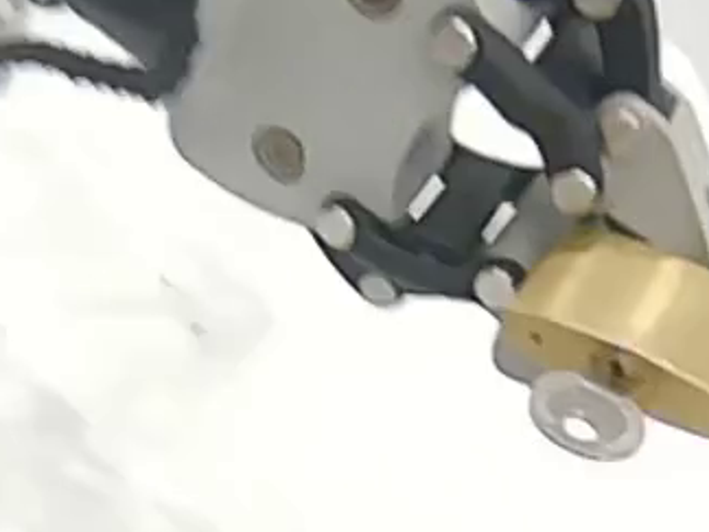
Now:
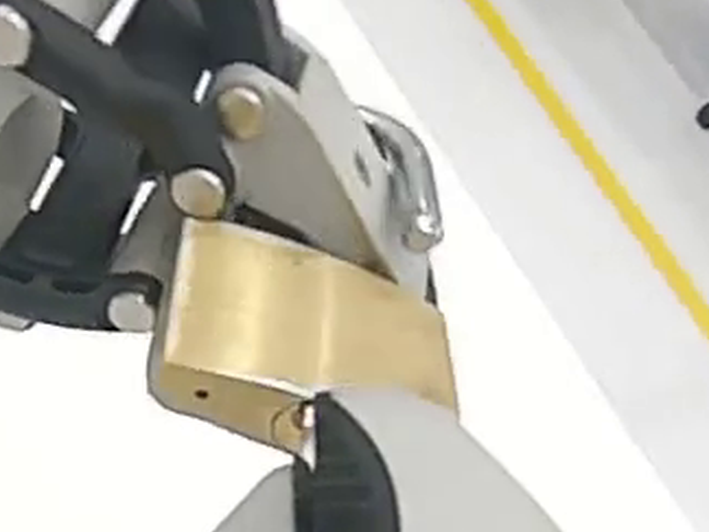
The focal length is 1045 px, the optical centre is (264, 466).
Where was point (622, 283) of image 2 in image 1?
out of view
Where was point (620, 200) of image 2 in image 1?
out of view
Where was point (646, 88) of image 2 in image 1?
out of view
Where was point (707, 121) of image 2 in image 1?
out of view
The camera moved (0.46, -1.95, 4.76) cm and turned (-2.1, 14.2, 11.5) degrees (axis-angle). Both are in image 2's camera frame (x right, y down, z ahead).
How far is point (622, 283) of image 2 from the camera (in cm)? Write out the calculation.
In image 1: out of view, so can't triangulate
Estimated depth ≈ 204.7 cm
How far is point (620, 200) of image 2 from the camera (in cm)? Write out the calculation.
In image 1: out of view, so can't triangulate
Estimated depth ≈ 223.6 cm
